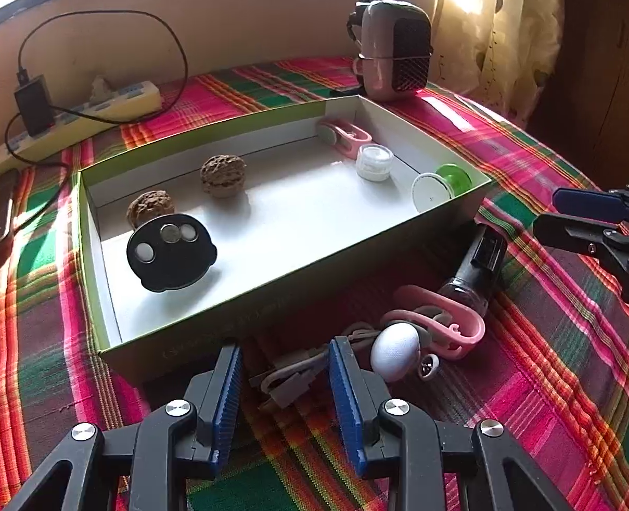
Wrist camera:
lens-to-point at 556,276 distance (centimeters): 18.6
sensor-to-point at 112,231 distance (centimeters): 17.7
camera-nearest of the point at 237,44 and the point at 398,283: point at 398,283
